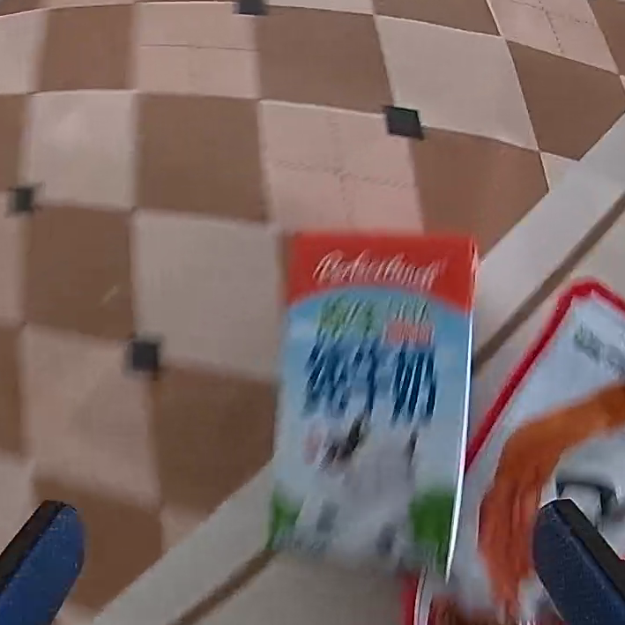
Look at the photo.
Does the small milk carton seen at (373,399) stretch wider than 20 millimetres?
yes
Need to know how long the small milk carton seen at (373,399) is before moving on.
Maybe 8.7 centimetres.
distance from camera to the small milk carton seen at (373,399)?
It's 13.7 centimetres away.
